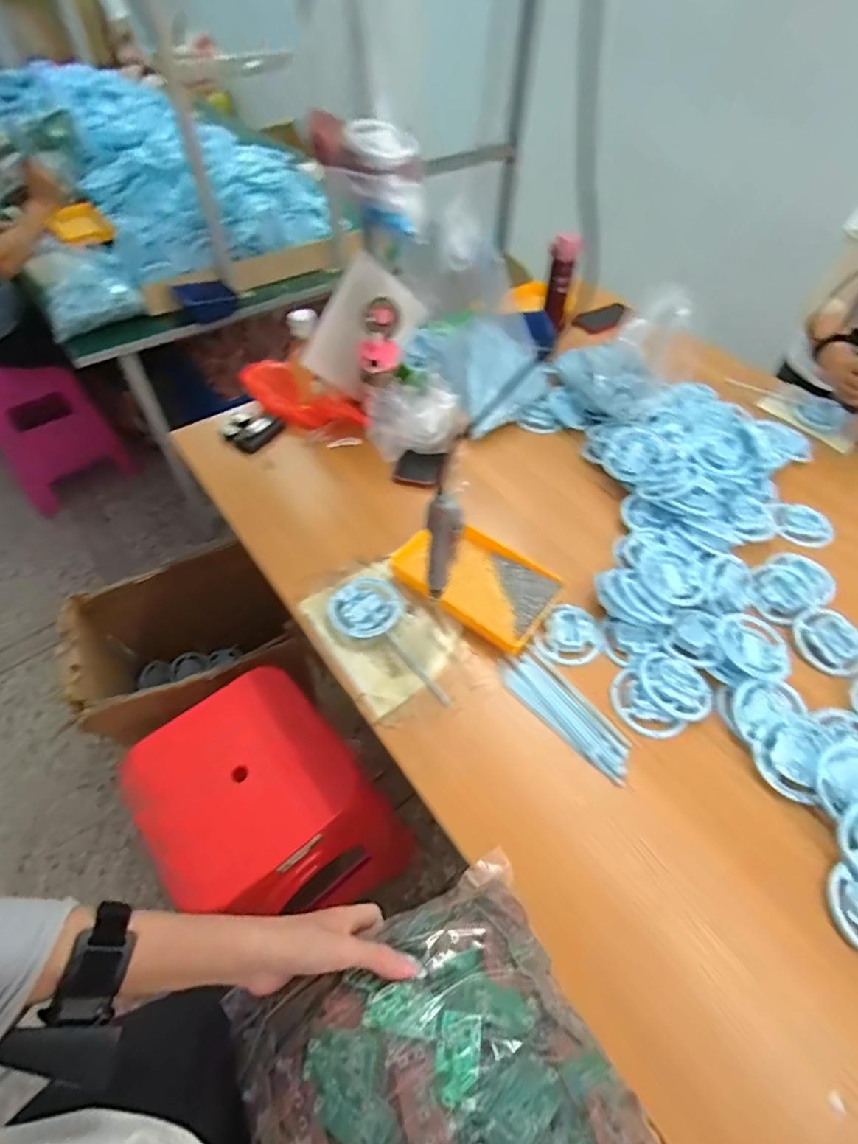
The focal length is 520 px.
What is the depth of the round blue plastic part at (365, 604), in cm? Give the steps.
Edge pixels: (325, 609), (405, 609)
Actual size across the line of sight ≈ 12.2 cm
Size in pixels = 405 - 325 = 80 px
Distance = focal length · actual size / size in pixels = 520 · 12.2 / 80 = 79.3 cm
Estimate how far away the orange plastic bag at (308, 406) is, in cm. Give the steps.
Edge pixels: (249, 363), (361, 430)
Actual size across the line of sight ≈ 25.8 cm
Size in pixels = √((361 - 249)² + (430 - 363)²) = 131 px
Distance = focal length · actual size / size in pixels = 520 · 25.8 / 131 = 102.4 cm
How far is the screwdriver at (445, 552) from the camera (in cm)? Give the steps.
Edge pixels: (438, 492), (438, 600)
Actual size across the line of sight ≈ 14.2 cm
Size in pixels = 600 - 492 = 108 px
Distance = focal length · actual size / size in pixels = 520 · 14.2 / 108 = 68.4 cm
